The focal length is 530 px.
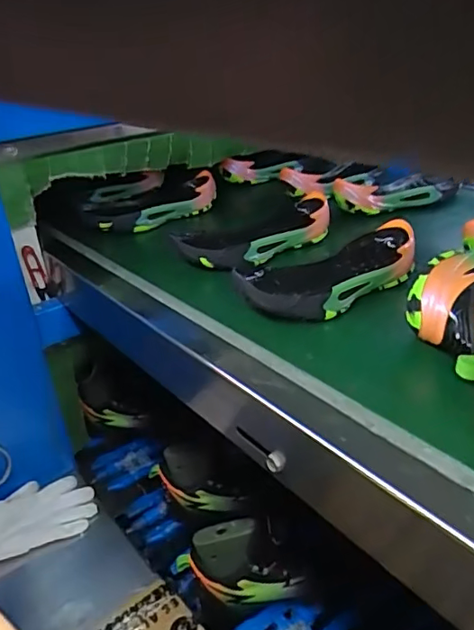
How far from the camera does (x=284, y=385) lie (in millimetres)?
460

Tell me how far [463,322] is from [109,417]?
0.719 metres

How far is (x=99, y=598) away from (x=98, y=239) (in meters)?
0.555

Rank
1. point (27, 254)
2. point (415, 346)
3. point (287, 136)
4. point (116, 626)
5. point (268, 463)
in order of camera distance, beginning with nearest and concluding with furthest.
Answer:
1. point (268, 463)
2. point (415, 346)
3. point (116, 626)
4. point (27, 254)
5. point (287, 136)

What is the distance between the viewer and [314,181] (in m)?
0.915

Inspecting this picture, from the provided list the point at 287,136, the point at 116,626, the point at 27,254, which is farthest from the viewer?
the point at 287,136

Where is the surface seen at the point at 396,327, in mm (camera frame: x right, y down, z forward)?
(159, 12, 530)

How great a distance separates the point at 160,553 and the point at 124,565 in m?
0.086

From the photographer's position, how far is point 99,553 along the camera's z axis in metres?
0.853

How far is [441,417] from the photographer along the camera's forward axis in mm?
480

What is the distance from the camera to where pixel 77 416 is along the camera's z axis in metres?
0.971

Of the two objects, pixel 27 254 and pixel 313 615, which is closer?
pixel 313 615

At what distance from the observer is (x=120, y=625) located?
678 millimetres

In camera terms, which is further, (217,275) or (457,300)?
(217,275)

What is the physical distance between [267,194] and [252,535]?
563mm

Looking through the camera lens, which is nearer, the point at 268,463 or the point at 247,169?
the point at 268,463

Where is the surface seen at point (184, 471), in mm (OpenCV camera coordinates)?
(-79, 235, 811)

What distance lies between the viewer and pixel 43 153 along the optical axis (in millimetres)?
776

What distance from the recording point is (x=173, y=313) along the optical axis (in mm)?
603

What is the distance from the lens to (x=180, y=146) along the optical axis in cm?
86.7

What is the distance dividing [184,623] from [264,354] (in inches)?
15.49

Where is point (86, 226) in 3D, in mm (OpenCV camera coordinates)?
(-240, -142, 854)

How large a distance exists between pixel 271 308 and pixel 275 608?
0.421m
